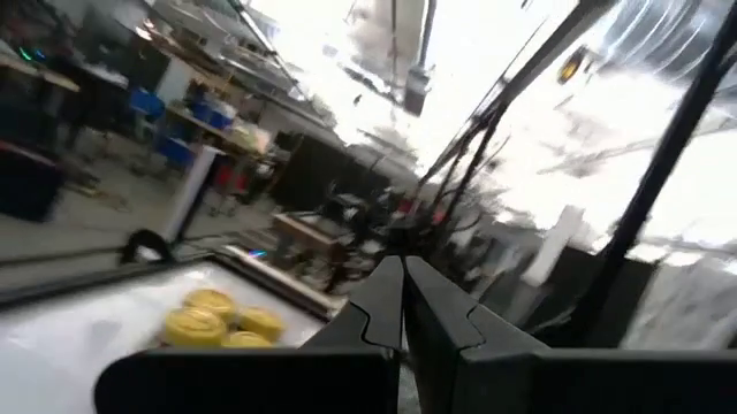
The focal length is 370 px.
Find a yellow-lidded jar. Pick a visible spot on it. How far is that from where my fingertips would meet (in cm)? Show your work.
Where the fingertips would meet: pixel (405, 275), depth ≈ 11.0 cm
Yellow-lidded jar: pixel (196, 328), depth ≈ 29.9 cm
Ahead = object depth - fingertip depth = 29.9 - 11.0 = 18.9 cm
Right of the fingertips ≈ -15.1 cm
Down from the fingertips ≈ 7.6 cm
Distance = √(ahead² + right² + down²) = √(18.9² + (-15.1)² + 7.6²) = 25.4 cm
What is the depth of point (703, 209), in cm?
308.7
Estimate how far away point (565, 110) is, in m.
3.668
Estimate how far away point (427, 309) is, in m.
0.076
